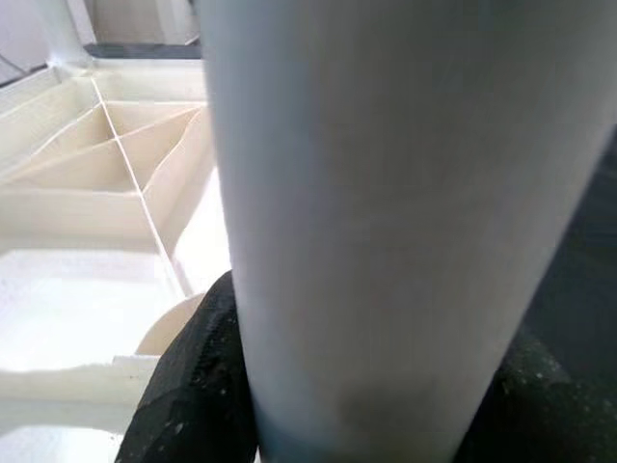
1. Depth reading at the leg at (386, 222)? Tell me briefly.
1.8 in, roughly.
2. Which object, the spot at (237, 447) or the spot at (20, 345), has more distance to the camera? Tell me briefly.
The spot at (20, 345) is the farther one.
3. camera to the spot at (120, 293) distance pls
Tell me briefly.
I'd say 7.7 in.
